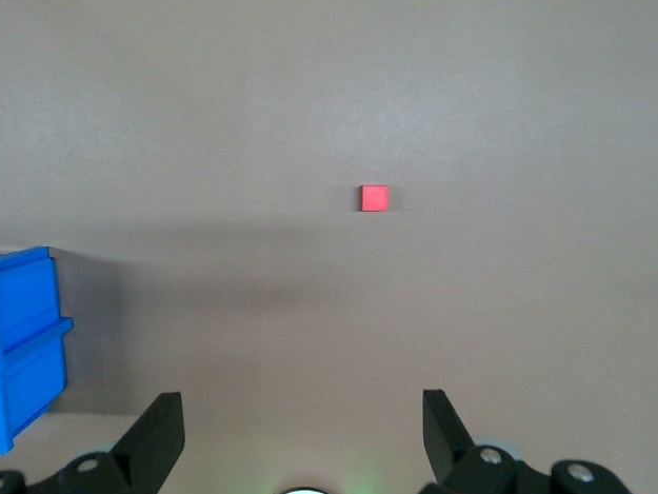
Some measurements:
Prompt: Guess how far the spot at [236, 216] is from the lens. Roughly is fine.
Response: I'd estimate 62 centimetres.

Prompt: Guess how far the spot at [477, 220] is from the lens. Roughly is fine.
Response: I'd estimate 61 centimetres.

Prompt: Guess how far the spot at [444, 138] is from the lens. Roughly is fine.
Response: I'd estimate 59 centimetres.

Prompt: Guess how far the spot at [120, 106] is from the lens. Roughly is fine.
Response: I'd estimate 59 centimetres.

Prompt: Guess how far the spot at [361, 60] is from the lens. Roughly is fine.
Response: I'd estimate 57 centimetres.

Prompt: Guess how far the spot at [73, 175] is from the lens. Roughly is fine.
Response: I'd estimate 61 centimetres.

